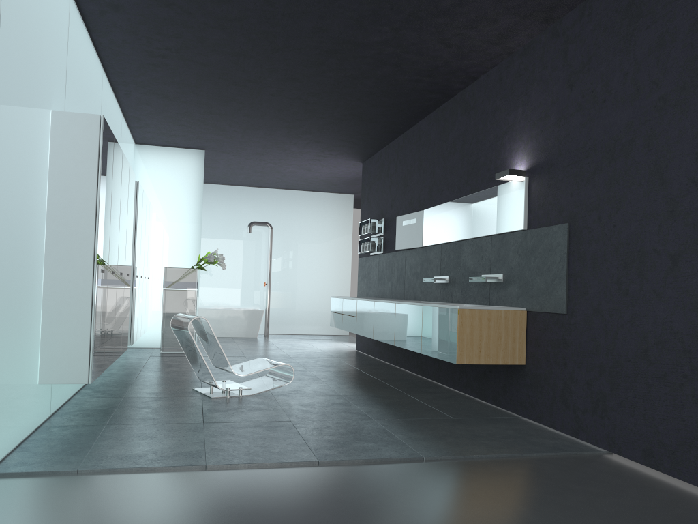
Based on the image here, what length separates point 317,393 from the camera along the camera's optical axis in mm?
6968

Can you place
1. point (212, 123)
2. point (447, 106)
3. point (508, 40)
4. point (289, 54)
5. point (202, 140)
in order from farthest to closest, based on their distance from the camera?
1. point (202, 140)
2. point (212, 123)
3. point (447, 106)
4. point (289, 54)
5. point (508, 40)

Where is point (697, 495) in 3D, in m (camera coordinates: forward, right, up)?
(3.82, 2.20, -1.39)

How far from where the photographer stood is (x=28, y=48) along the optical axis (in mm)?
4197

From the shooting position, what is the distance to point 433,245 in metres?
8.39

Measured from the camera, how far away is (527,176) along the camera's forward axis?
19.9 ft

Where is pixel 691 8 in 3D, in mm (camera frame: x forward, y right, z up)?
(4109, 2329, 1812)

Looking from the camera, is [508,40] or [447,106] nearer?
[508,40]

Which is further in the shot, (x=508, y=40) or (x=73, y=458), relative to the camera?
(x=508, y=40)

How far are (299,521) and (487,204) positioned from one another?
458cm

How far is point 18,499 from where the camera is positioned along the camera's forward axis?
3.34 metres

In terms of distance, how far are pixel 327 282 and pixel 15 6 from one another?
40.6 feet

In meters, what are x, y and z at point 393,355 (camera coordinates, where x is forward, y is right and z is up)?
(9.90, 0.73, -1.31)

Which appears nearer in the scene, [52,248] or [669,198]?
[669,198]

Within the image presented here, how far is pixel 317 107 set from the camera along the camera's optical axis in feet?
28.3

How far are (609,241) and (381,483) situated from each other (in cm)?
265

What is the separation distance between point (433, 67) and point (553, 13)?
168cm

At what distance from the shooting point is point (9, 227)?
394cm

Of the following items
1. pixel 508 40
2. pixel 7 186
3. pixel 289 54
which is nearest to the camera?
pixel 7 186

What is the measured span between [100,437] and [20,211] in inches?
70.6

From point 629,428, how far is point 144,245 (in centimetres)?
733

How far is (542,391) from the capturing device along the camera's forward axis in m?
5.66

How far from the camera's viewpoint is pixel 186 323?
634cm
